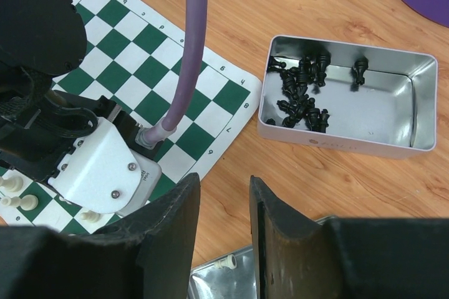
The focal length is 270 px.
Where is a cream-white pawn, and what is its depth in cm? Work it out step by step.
Position in the image: (28, 202)
Edge pixels: (0, 202), (37, 202)
Apparent size = 37 - 0 = 37 px
True size ≈ 4.7 cm
Distance from the camera = focal length · true size / apparent size = 270 · 4.7 / 37 = 34.3 cm
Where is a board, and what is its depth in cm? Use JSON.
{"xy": [127, 71], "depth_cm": 36.6}
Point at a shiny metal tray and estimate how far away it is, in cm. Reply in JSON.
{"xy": [216, 283], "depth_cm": 30.0}
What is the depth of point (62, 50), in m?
0.135
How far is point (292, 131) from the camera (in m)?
0.294
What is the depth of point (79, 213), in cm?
32.6
